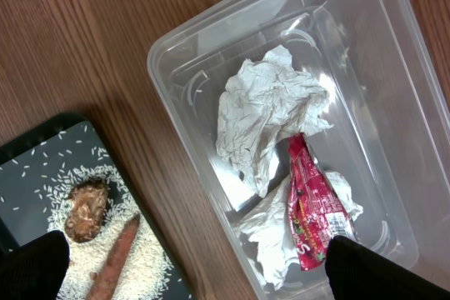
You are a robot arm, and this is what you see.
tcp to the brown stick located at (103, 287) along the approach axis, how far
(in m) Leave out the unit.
0.123
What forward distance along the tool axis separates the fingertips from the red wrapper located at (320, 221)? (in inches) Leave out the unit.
5.6
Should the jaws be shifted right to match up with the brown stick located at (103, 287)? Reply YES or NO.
NO
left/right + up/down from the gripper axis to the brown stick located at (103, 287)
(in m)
left: 0.101, down: 0.185
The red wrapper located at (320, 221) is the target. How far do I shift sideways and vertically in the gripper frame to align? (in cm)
right: 12.4, down: 11.2
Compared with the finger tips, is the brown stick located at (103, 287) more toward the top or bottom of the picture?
bottom
